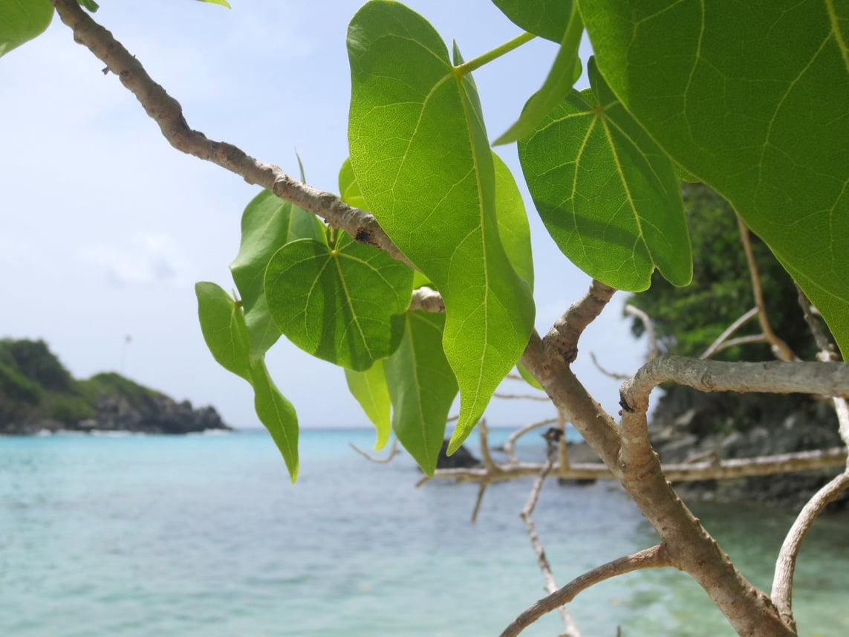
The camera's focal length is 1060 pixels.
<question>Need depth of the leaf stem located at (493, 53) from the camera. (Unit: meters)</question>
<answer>0.453 m</answer>
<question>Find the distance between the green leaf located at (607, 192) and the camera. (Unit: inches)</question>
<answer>18.5 in</answer>
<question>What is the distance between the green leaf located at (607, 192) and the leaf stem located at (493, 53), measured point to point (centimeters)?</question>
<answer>7.9 cm</answer>
